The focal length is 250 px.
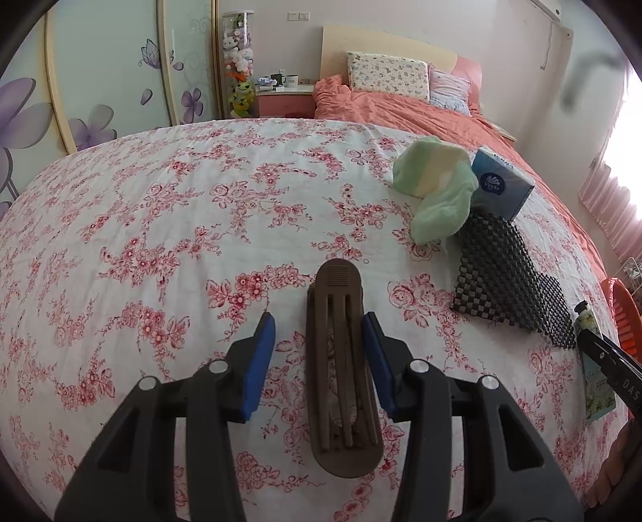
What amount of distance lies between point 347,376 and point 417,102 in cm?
194.9

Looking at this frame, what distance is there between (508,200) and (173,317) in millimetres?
243

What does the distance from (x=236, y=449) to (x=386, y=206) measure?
0.197m

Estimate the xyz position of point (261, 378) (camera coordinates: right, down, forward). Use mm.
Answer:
(-22, 43, 83)

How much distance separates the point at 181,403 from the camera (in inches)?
2.44

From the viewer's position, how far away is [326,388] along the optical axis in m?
0.097

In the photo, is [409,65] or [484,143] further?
[409,65]

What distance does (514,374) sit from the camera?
109 millimetres

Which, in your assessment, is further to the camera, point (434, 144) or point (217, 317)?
point (434, 144)

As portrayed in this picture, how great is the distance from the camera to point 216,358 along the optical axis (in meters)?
0.111

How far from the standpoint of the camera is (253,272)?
0.481 ft

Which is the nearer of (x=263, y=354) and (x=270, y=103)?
(x=263, y=354)

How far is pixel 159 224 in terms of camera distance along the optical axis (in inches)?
6.65

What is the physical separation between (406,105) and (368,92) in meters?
0.277

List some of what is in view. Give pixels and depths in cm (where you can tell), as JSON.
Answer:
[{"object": "green cloth", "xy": [437, 193]}, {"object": "floral cloth", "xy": [161, 241], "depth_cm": 15.7}, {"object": "brown hair clip", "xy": [341, 370], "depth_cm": 10.1}, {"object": "blue tissue pack", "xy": [502, 185], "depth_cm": 14.1}]

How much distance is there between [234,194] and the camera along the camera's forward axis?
19.5cm

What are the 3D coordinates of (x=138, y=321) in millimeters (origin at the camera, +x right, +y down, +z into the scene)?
(-108, 36, 115)

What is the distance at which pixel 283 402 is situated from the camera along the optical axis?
0.331ft
